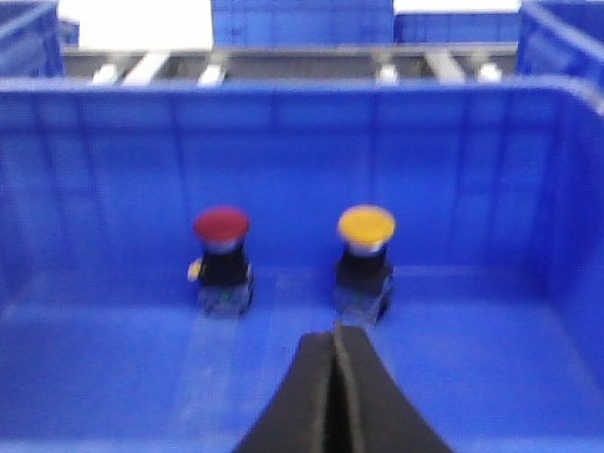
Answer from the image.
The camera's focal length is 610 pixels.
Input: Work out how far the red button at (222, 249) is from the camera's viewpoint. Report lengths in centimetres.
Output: 40.1 cm
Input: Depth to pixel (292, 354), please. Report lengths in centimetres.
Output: 39.7 cm
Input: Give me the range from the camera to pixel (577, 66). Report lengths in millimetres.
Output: 484 mm
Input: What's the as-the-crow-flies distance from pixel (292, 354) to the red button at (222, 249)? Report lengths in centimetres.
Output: 8.1 cm
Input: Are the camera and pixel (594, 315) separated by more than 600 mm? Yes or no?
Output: No
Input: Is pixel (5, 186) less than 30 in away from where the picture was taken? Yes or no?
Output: Yes
